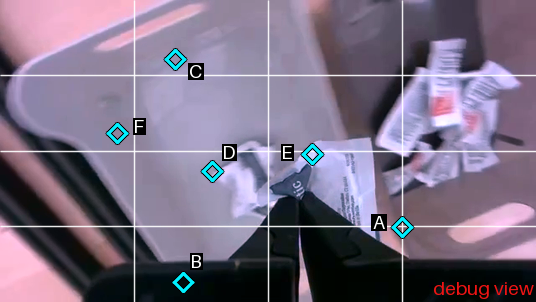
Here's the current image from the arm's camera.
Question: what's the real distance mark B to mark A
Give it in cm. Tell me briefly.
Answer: Around 27.3 cm, point to point.

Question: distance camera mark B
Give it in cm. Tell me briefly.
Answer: Around 3.6 cm.

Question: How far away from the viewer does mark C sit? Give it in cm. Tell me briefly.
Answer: Roughly 18.8 cm from the viewpoint.

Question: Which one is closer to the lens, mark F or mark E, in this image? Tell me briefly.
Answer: Mark E is the nearer one.

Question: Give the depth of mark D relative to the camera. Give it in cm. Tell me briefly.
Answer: Depth: 22.2 cm.

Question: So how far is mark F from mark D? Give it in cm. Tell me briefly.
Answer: About 7.5 cm, straight-line.

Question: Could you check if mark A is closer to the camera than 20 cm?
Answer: no

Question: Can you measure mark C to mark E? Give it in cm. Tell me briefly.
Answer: Estimated: 13.3 cm.

